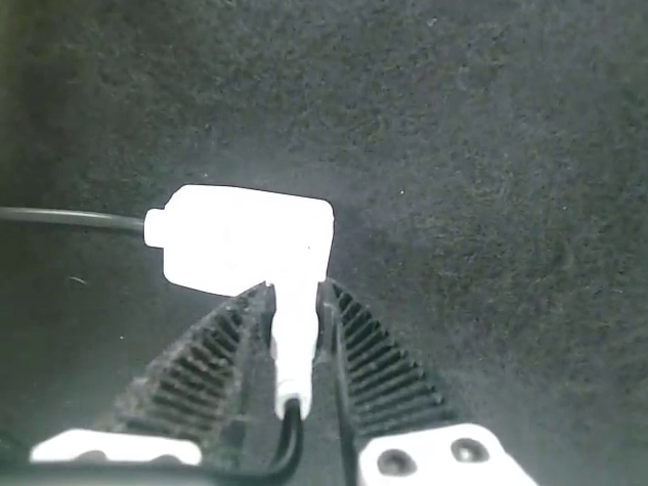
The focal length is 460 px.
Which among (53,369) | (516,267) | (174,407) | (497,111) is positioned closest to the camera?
(174,407)

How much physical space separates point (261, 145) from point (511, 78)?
7.3 centimetres

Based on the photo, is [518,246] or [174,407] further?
[518,246]

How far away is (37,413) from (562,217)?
0.218 meters

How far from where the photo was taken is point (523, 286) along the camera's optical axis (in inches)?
6.19

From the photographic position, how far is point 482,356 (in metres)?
0.171

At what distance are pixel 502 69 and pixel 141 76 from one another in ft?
0.336

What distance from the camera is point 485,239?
0.489 feet

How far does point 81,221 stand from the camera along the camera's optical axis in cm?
15.8

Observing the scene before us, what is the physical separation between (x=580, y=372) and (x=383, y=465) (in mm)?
131

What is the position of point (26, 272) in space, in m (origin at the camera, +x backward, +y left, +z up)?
(-0.167, 0.108, -0.011)

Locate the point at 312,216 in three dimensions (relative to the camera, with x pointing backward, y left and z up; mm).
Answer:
(-135, 3, 8)

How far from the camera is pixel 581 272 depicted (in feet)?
0.506

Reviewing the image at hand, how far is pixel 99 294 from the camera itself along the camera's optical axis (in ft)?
0.557

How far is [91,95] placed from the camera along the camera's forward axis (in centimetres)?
14.0

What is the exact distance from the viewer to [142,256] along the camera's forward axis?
0.162m

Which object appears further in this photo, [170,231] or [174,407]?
[170,231]

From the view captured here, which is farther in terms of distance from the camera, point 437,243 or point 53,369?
point 53,369

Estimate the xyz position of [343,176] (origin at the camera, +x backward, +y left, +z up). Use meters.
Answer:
(-0.143, -0.006, 0.021)

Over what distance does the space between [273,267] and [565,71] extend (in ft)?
0.316

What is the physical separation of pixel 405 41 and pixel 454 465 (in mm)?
101

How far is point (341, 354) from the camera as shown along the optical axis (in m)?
0.101

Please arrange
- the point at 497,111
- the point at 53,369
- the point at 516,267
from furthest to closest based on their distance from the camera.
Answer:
the point at 53,369
the point at 516,267
the point at 497,111
